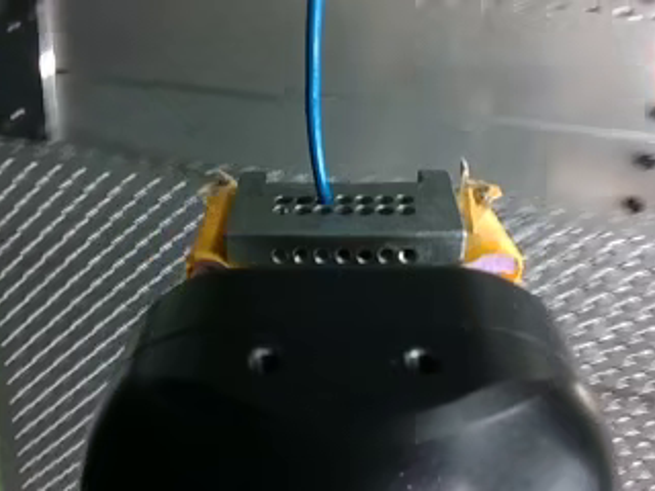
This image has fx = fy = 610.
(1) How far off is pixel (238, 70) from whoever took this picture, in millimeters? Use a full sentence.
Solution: The camera sees pixel (238, 70) at a depth of 421 mm.
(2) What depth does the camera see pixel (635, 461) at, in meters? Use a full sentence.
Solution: In this image, the depth of pixel (635, 461) is roughly 0.488 m.
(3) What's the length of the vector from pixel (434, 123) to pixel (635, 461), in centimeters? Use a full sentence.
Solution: The straight-line distance between pixel (434, 123) and pixel (635, 461) is 31.5 cm.
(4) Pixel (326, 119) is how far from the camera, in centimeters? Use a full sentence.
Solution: The distance from the camera to pixel (326, 119) is 42.4 cm.
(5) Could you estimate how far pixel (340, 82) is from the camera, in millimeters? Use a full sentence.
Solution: The estimated depth of pixel (340, 82) from the camera is 412 mm.
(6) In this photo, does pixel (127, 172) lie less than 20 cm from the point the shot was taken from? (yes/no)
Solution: no
